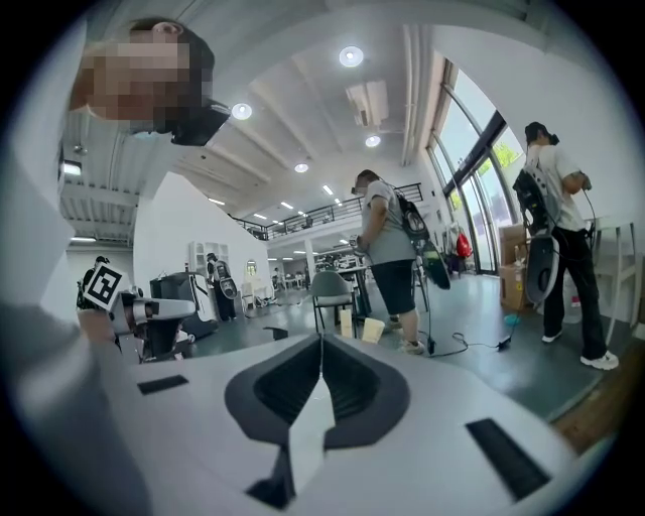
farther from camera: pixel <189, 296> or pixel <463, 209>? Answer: Pixel <463, 209>
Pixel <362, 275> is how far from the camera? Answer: ~7.0 ft
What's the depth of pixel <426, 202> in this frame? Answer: ~17.4 ft
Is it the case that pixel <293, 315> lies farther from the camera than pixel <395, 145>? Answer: No
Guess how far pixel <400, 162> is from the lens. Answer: ~19.0 ft
